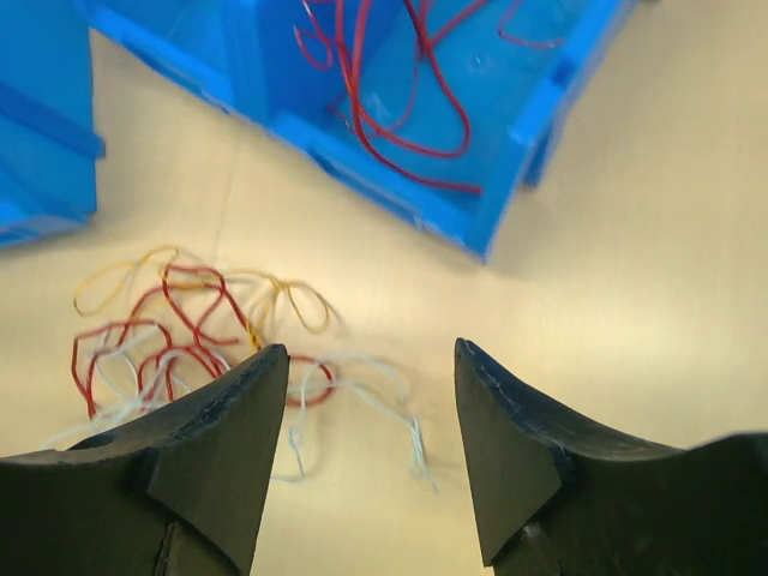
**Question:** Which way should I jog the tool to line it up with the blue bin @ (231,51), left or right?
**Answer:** Compared with the jaws, the blue bin @ (231,51) is off to the left.

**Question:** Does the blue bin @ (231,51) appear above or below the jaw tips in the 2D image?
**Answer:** In the 2D image, the blue bin @ (231,51) is above the jaw tips.

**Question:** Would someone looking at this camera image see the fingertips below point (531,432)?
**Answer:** No.

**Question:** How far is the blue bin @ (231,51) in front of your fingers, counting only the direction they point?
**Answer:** The fingertips would draw level with the blue bin @ (231,51) after a forward move of 0.164 m.

